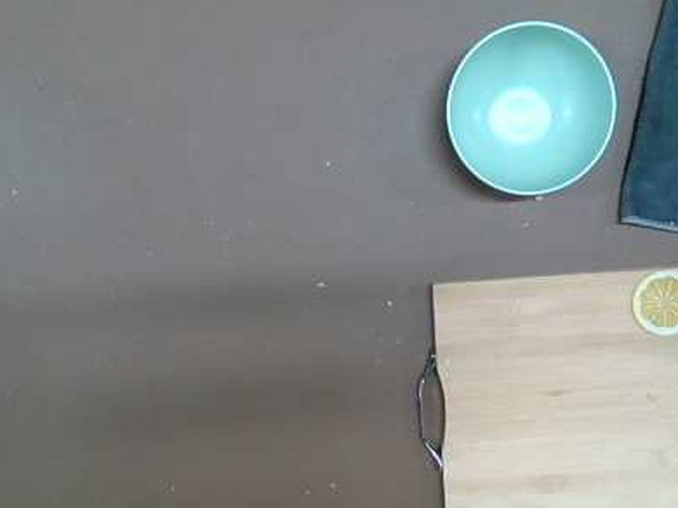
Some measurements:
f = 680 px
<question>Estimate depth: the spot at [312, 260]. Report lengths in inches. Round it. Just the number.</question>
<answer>24</answer>
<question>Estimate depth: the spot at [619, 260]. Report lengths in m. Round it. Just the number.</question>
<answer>0.59</answer>
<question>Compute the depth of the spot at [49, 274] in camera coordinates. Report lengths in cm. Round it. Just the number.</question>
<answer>64</answer>
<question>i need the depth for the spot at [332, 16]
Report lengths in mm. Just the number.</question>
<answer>592</answer>
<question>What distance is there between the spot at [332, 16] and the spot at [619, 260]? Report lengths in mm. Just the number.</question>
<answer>329</answer>
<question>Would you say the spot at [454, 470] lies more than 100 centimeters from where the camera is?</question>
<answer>No</answer>
